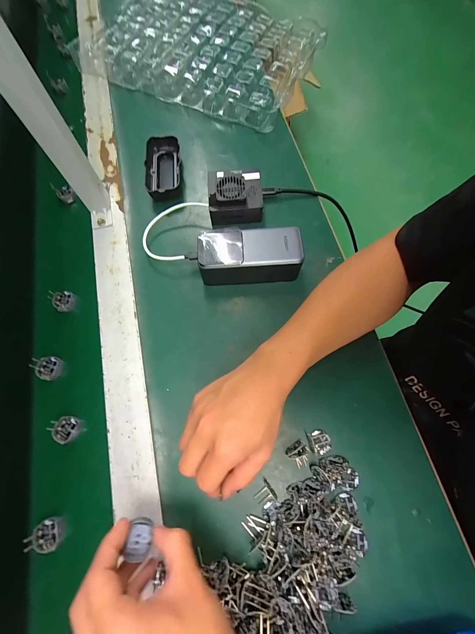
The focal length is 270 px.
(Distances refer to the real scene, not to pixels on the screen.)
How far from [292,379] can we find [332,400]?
10.0 cm

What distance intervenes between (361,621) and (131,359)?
1.166 ft

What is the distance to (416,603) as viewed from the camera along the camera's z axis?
0.259 meters

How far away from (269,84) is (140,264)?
0.373m

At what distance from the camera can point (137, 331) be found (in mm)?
352

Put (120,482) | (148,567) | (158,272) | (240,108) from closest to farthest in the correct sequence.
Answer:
(148,567) < (120,482) < (158,272) < (240,108)

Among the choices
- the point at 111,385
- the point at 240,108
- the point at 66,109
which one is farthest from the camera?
the point at 66,109

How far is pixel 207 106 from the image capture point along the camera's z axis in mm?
468

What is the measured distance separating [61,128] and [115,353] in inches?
10.31

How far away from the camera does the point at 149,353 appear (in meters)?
0.347

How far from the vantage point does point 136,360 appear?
341 millimetres

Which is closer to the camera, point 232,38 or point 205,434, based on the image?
point 205,434

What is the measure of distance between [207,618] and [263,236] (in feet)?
1.124

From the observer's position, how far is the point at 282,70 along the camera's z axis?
45.3cm

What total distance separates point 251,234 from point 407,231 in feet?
0.579

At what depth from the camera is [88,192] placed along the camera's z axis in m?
0.374

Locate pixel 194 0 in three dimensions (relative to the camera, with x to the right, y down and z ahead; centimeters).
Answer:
(-8.1, -59.6, 51.1)

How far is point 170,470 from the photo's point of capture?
299 mm

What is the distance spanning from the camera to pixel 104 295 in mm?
369

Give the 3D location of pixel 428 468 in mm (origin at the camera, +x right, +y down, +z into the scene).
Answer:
(212, 169, 302)

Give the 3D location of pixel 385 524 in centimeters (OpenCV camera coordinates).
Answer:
(15.4, 21.7, 28.3)

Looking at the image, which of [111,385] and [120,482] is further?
[111,385]
